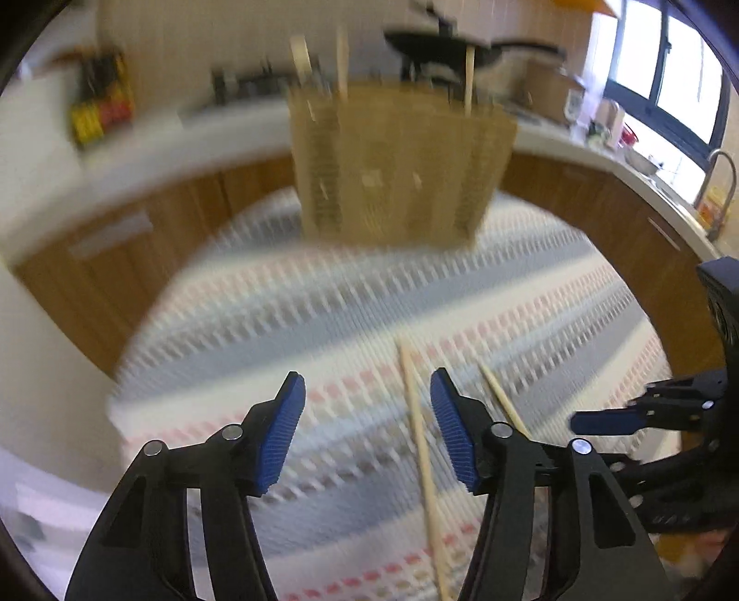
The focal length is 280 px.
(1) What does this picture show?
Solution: A black gripper with blue pads reaches over a striped cloth with two thin wooden sticks on it, with a tan basket holding more sticks behind them in a kitchen.
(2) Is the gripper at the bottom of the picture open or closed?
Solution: The gripper is open.
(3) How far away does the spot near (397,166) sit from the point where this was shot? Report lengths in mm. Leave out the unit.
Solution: 208
